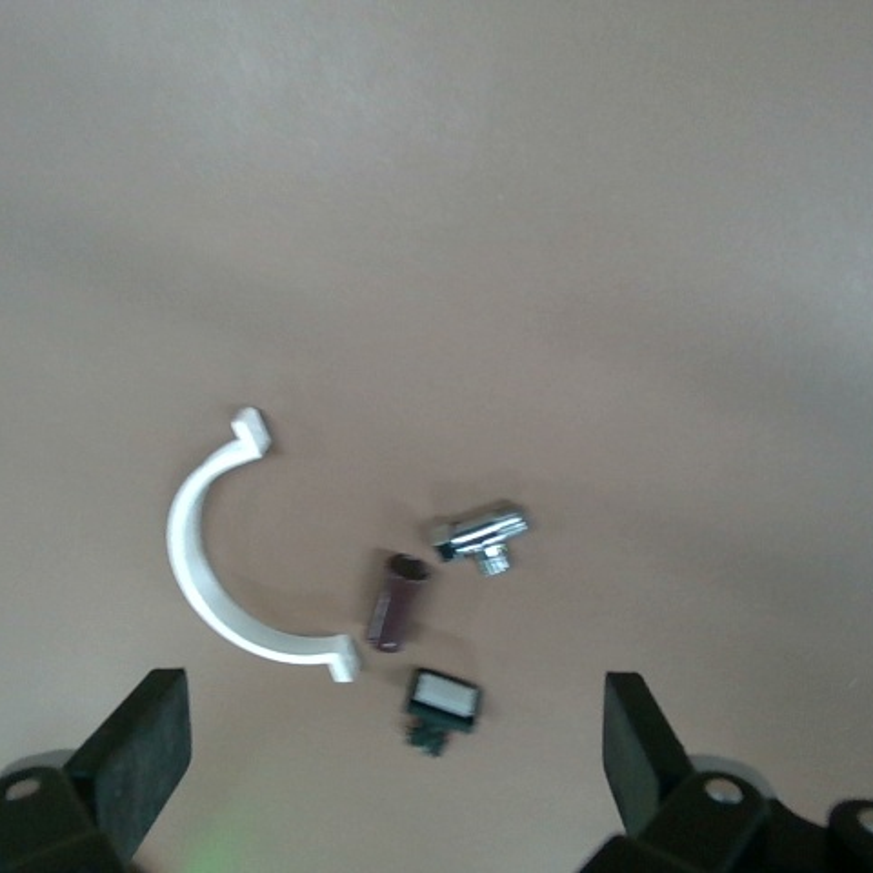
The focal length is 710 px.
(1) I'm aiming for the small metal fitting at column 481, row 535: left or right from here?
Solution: right
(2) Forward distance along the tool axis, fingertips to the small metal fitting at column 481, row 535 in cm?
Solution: about 28.4 centimetres
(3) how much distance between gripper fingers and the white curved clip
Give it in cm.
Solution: about 36.4 centimetres
